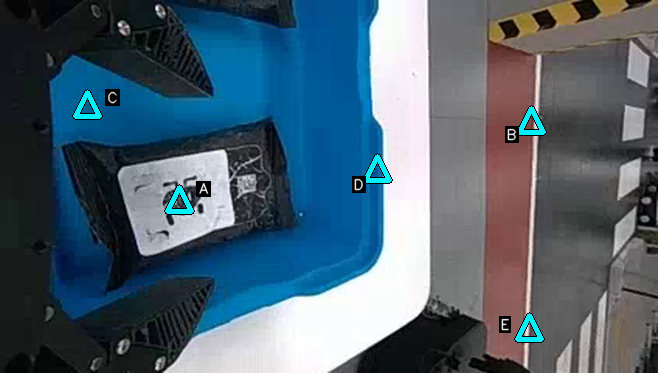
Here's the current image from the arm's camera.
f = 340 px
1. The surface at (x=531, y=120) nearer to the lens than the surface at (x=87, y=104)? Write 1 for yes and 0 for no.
0
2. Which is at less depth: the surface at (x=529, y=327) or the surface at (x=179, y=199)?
The surface at (x=179, y=199)
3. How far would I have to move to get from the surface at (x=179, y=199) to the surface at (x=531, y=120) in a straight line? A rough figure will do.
121 in
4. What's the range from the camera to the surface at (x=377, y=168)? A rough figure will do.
11 in
